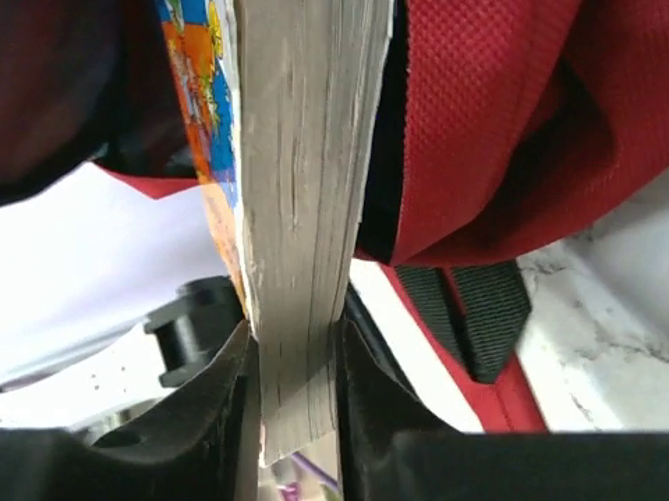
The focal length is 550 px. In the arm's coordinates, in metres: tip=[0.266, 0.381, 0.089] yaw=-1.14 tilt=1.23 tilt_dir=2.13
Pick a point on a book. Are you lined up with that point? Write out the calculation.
Book: at (275, 6)
Spot straight below the gripper: (528, 252)
Gap right in the picture: about -0.004 m
Gap up in the picture: about 0.092 m
Picture right, in the arm's axes = (cos(yaw), sin(yaw)) = (cos(-1.14), sin(-1.14)) = (0.418, -0.909)
Picture up, in the arm's axes = (-sin(yaw), cos(yaw)) = (0.909, 0.418)
Move = gap right * picture right + gap up * picture up = -0.004 * (0.418, -0.909) + 0.092 * (0.909, 0.418) = (0.082, 0.042) m
Target = tip + move = (0.266, 0.381) + (0.082, 0.042) = (0.348, 0.423) m
Length of the move = sqrt(0.082^2 + 0.042^2) = 0.092 m
Lined up (within 0.02 m)? 0.092 >= 0.02, so no
